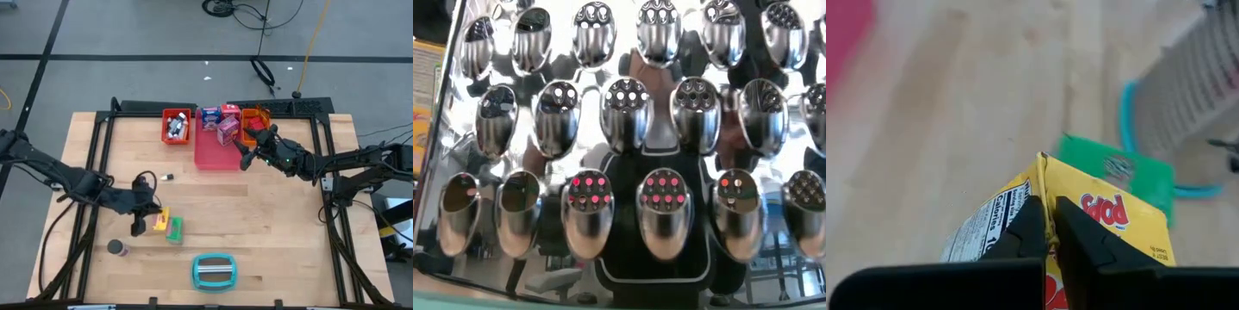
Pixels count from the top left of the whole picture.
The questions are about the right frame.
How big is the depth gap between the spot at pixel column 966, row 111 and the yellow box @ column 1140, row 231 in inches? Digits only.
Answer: 7.3
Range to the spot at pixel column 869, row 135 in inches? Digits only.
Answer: 10.5
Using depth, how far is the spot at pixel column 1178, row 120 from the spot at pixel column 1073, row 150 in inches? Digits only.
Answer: 5.7
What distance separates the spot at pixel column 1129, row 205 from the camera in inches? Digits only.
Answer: 4.8
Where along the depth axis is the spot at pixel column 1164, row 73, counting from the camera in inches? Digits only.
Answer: 11.4
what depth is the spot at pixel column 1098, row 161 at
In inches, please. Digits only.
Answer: 6.5
